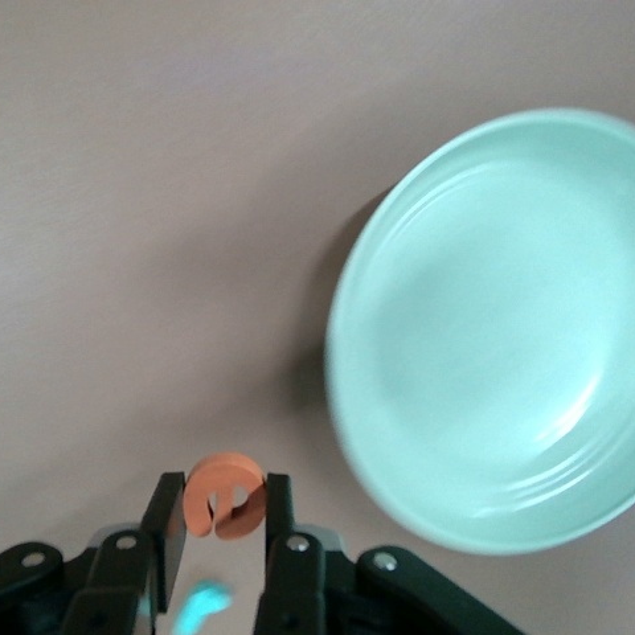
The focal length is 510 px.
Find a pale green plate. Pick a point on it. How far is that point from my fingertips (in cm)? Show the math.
Where the fingertips would meet: pixel (227, 506), depth ~ 16.4 cm
Pale green plate: pixel (506, 320), depth ~ 24.4 cm
Ahead = object depth - fingertip depth = 24.4 - 16.4 = 8.0 cm
Right of the fingertips ~ 12.8 cm
Down from the fingertips ~ -5.9 cm
Total distance = sqrt(ahead**2 + right**2 + down**2) = sqrt(8.0**2 + 12.8**2 + (-5.9)**2) = 16.2 cm
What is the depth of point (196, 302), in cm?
22.4
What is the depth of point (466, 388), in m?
0.245
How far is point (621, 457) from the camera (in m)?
0.256
